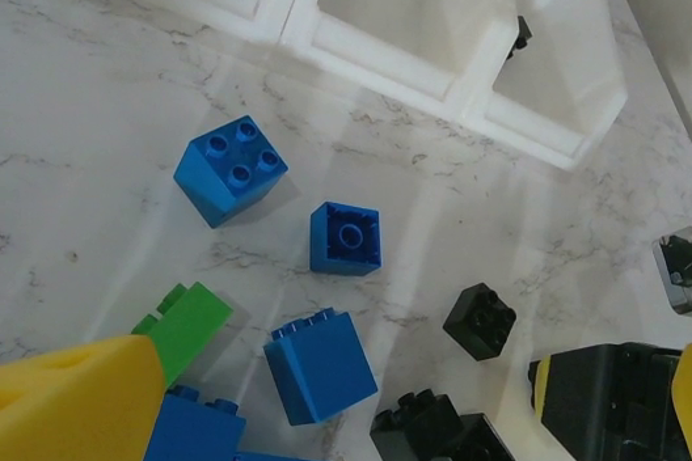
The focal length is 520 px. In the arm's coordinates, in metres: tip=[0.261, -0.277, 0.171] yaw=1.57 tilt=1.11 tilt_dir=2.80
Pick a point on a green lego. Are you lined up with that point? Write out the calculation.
Green lego: pixel (194, 313)
Where the gripper would land if lowered vertically: (220, 417)
Gap right in the picture ≈ -0.017 m
Gap up in the picture ≈ 0.036 m
Picture right, in the arm's axes = (cos(yaw), sin(yaw)) = (cos(1.57), sin(1.57)) = (0.001, 1.000)
Picture up, in the arm's axes = (-sin(yaw), cos(yaw)) = (-1.000, 0.001)
Move = gap right * picture right + gap up * picture up = -0.017 * (0.001, 1.000) + 0.036 * (-1.000, 0.001) = (-0.036, -0.017) m
Goal = tip + move = (0.261, -0.277) + (-0.036, -0.017) = (0.225, -0.294) m
Length of the move = sqrt((-0.036)^2 + (-0.017)^2) = 0.040 m
Lined up (within 0.02 m)? 0.040 >= 0.02, so no
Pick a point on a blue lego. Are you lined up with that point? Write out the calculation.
Blue lego: pixel (228, 168)
Where the gripper would land if lowered vertically: (220, 417)
Gap right in the picture ≈ -0.017 m
Gap up in the picture ≈ 0.098 m
Picture right, in the arm's axes = (cos(yaw), sin(yaw)) = (cos(1.57), sin(1.57)) = (0.001, 1.000)
Picture up, in the arm's axes = (-sin(yaw), cos(yaw)) = (-1.000, 0.001)
Move = gap right * picture right + gap up * picture up = -0.017 * (0.001, 1.000) + 0.098 * (-1.000, 0.001) = (-0.098, -0.017) m
Goal = tip + move = (0.261, -0.277) + (-0.098, -0.017) = (0.163, -0.294) m
Length of the move = sqrt((-0.098)^2 + (-0.017)^2) = 0.099 m
Lined up (within 0.02 m)? 0.099 >= 0.02, so no
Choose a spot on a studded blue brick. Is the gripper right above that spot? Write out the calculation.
Studded blue brick: pixel (345, 246)
Where the gripper would land if lowered vertically: (220, 417)
Gap right in the picture ≈ 0.049 m
Gap up in the picture ≈ 0.084 m
Picture right, in the arm's axes = (cos(yaw), sin(yaw)) = (cos(1.57), sin(1.57)) = (0.001, 1.000)
Picture up, in the arm's axes = (-sin(yaw), cos(yaw)) = (-1.000, 0.001)
Move = gap right * picture right + gap up * picture up = 0.049 * (0.001, 1.000) + 0.084 * (-1.000, 0.001) = (-0.084, 0.049) m
Goal = tip + move = (0.261, -0.277) + (-0.084, 0.049) = (0.177, -0.228) m
Length of the move = sqrt((-0.084)^2 + 0.049^2) = 0.097 m
Lined up (within 0.02 m)? 0.097 >= 0.02, so no
